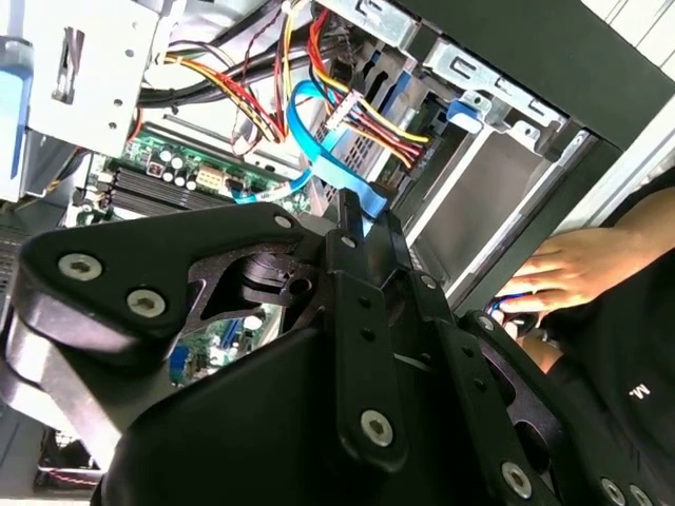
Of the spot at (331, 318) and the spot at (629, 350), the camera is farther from the spot at (629, 350).
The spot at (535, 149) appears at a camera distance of 8.6 inches.
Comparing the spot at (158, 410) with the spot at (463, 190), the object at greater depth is the spot at (463, 190).
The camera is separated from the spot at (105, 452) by 2.5 inches.
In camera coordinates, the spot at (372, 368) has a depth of 3.0 inches.
